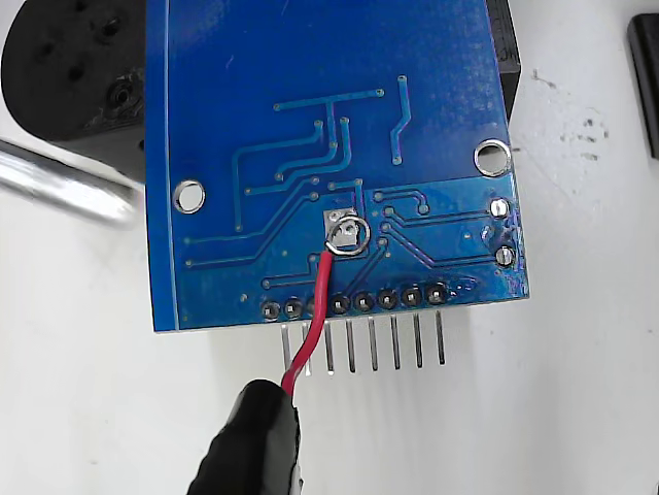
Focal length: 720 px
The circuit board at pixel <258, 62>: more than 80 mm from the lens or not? yep
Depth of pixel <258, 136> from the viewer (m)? Around 0.162 m.
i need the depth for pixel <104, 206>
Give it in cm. 25.6 cm from the camera.
